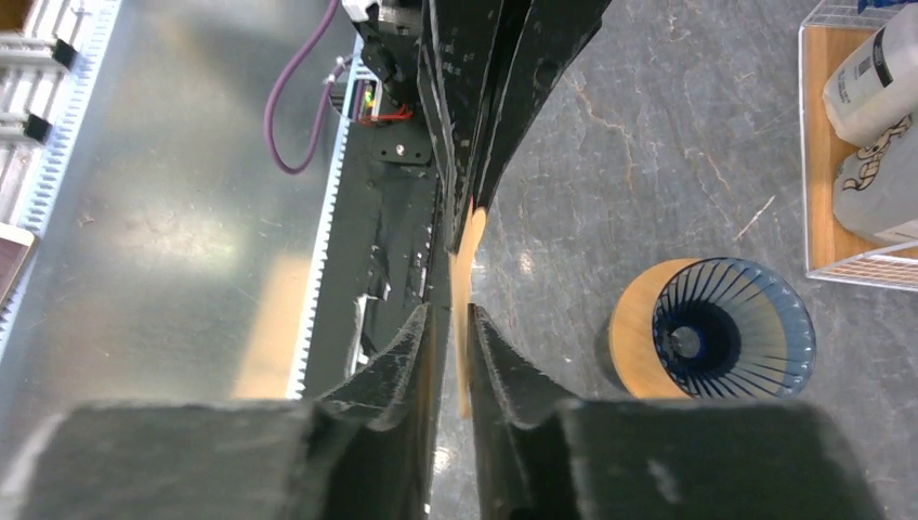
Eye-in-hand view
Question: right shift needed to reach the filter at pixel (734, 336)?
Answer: yes

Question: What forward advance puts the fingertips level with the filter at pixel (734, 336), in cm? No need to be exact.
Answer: around 8 cm

